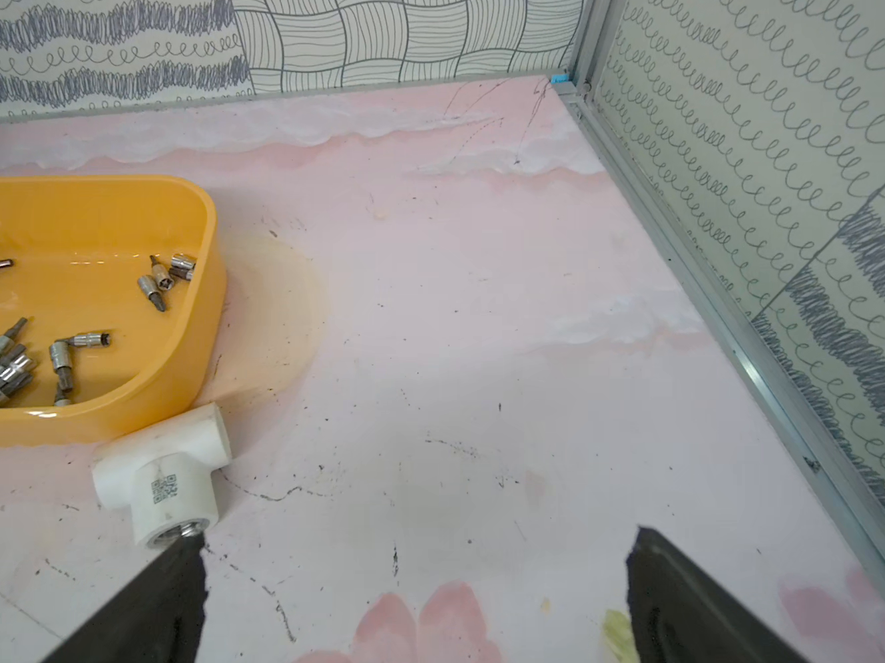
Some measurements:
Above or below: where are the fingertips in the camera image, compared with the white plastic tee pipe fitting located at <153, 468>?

Below

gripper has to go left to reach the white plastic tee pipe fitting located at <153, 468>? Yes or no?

Yes

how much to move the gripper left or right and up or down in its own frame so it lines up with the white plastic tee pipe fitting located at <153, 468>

0.131 meters to the left / 0.082 meters down

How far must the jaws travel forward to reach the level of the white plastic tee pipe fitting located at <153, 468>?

Approximately 0.101 meters

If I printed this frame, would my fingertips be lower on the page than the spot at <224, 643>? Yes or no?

No

